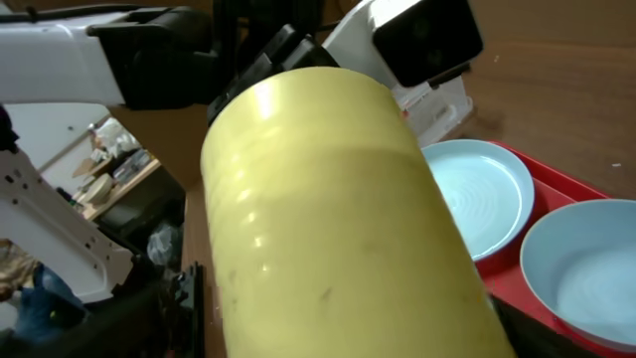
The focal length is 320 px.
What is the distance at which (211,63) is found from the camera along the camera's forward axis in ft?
0.69

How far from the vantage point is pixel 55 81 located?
232 millimetres

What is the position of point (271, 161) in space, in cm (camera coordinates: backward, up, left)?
(-7.3, 0.4, 1.0)

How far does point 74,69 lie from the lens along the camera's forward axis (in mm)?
224

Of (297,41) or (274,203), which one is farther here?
(297,41)

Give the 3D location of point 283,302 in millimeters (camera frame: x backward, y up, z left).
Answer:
(-62, -24, 6)

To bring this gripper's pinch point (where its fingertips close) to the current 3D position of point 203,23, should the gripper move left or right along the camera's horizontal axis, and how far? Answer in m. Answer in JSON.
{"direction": "left", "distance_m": 0.081}

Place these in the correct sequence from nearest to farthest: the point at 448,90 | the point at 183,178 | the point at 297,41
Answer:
1. the point at 297,41
2. the point at 448,90
3. the point at 183,178

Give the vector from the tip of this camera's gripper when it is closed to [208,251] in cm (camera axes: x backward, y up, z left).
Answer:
(-57.3, -11.7, 22.1)

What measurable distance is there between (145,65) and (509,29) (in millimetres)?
625

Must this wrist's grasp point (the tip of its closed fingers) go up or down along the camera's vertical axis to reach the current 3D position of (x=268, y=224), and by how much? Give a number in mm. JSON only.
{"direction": "up", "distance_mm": 25}

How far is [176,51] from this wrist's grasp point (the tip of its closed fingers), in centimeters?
18.6

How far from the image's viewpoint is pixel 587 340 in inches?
9.88

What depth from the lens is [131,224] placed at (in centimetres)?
204.0

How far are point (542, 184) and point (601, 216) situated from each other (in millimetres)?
94

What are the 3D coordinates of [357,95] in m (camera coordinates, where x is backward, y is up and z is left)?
(-0.086, 0.022, -0.011)

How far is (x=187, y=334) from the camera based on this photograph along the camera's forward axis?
1.582 feet

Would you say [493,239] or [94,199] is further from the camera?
[94,199]

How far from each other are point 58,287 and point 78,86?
0.29 metres

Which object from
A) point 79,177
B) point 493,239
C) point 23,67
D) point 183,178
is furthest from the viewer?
point 79,177

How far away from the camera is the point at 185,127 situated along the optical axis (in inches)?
35.03

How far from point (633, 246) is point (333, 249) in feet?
1.11

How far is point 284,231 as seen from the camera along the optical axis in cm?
6.4

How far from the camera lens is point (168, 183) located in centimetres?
201.3

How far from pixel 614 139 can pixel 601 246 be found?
152 mm

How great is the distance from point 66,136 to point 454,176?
9.103ft

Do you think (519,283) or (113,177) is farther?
(113,177)
